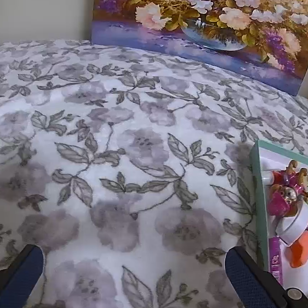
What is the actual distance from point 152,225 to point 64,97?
0.260m

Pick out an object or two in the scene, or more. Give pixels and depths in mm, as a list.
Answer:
- tray (260,201): 248 mm

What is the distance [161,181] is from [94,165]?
86 mm

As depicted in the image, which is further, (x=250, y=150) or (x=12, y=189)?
(x=250, y=150)

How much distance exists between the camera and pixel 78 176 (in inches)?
9.96

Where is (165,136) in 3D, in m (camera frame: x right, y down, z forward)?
(0.017, -0.026, 0.322)

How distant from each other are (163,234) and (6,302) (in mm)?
185

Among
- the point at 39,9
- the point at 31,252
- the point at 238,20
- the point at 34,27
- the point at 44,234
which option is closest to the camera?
the point at 31,252

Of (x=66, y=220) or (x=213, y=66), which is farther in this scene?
(x=213, y=66)

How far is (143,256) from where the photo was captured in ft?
0.667

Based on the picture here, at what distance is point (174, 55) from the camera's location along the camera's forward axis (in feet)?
1.745

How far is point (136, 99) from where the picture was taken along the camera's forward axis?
370 mm

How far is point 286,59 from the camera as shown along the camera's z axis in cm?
47.9

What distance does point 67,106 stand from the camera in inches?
13.29

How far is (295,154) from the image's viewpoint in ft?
1.027

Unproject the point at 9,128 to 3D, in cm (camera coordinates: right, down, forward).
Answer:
(-22.4, -4.7, 28.8)

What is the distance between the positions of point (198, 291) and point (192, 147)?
197 millimetres

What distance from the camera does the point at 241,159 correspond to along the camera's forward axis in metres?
0.320
